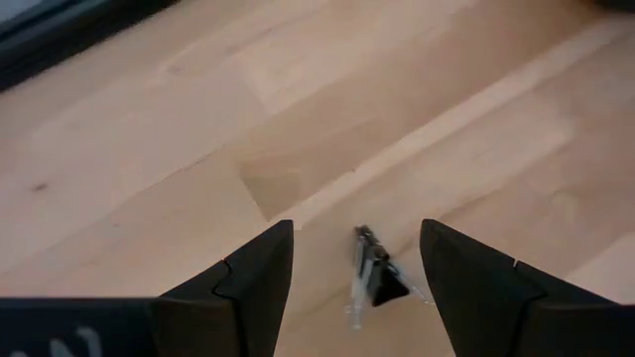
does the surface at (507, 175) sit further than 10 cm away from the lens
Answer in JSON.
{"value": true}
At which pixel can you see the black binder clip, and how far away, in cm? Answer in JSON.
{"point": [375, 278], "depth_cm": 15.0}
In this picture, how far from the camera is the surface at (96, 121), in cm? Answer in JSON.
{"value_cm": 17.6}
